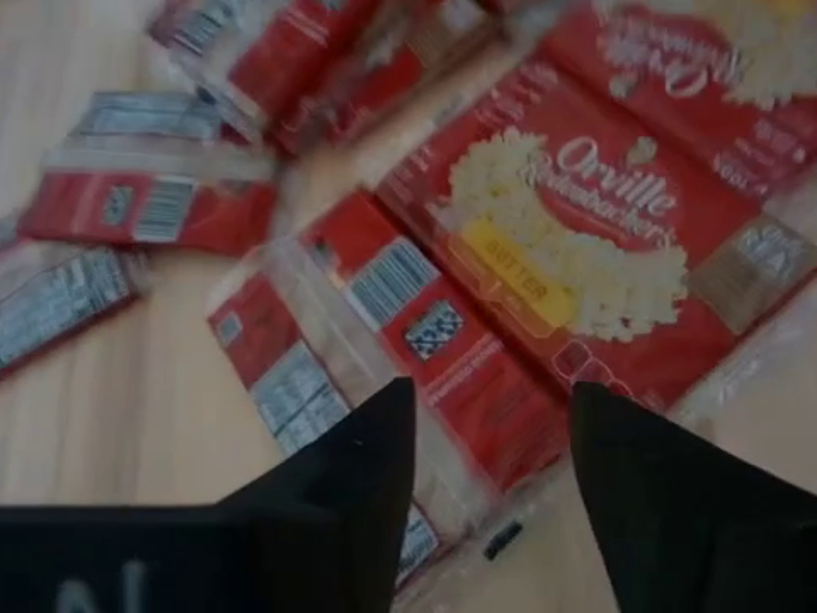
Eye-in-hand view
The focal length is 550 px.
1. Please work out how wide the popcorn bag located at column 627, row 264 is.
That'd be about 10.1 centimeters.
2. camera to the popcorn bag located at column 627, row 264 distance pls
The popcorn bag located at column 627, row 264 sits about 21.1 centimeters away.
